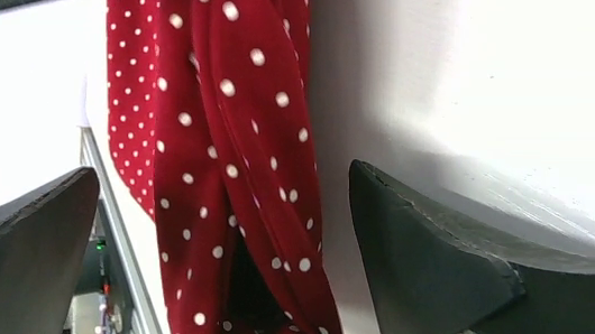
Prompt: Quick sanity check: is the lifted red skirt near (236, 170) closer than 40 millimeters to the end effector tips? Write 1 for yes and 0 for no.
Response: 1

